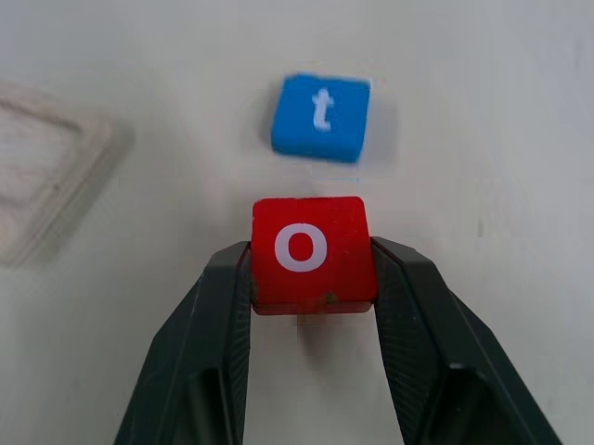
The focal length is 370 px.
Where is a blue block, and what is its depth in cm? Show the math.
Pixel: (320, 116)
Endpoints: (276, 110), (365, 122)
Span in pixels = √((365 - 276)² + (122 - 110)²) = 90 px
Actual span ≈ 3.1 cm
Depth = focal length · actual span / span in pixels = 370 · 3.1 / 90 = 12.7 cm
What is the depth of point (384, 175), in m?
0.127
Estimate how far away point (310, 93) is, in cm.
12.8
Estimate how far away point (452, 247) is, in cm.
11.9
